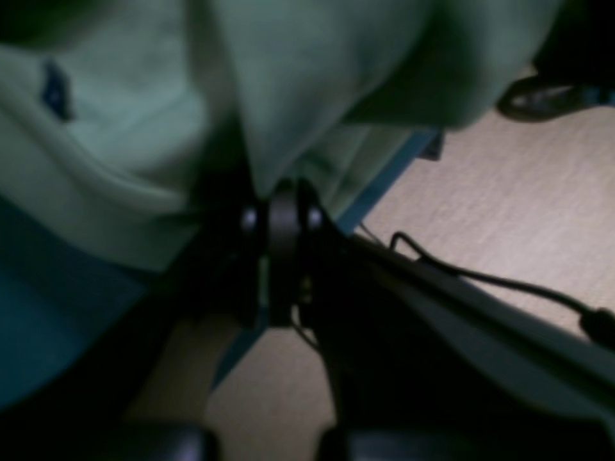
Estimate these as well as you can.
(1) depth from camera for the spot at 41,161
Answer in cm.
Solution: 11.5 centimetres
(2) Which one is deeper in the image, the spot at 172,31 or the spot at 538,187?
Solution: The spot at 538,187
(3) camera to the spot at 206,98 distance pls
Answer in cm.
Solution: 12.5 centimetres
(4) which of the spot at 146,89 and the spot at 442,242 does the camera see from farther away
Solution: The spot at 442,242
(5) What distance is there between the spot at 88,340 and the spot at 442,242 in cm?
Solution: 101.4 centimetres
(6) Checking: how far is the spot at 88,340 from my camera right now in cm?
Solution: 15.1 centimetres
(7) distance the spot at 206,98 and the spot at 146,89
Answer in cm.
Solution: 2.2 centimetres
